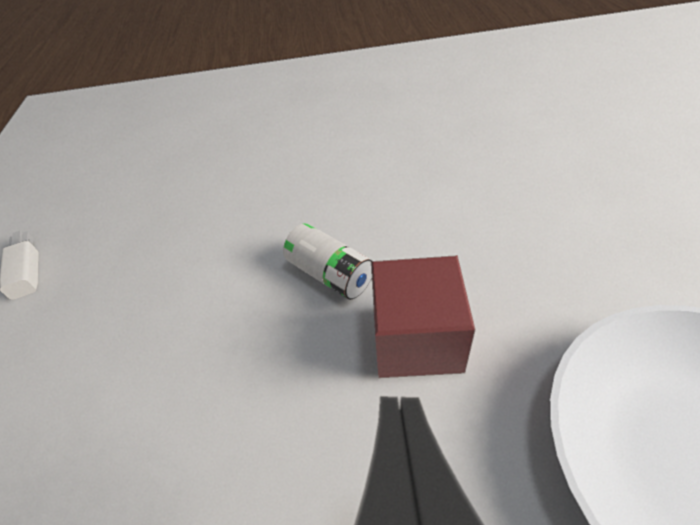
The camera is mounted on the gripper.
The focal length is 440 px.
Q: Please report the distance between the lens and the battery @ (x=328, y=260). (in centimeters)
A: Approx. 24.7 cm
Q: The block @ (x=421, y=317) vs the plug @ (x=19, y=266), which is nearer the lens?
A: The block
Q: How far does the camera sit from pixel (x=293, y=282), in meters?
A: Approx. 0.270 m
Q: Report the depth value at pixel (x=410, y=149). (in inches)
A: Approx. 13.7 in
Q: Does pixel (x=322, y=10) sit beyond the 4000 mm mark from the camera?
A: No
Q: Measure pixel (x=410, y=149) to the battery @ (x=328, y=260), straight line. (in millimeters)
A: Approx. 147 mm
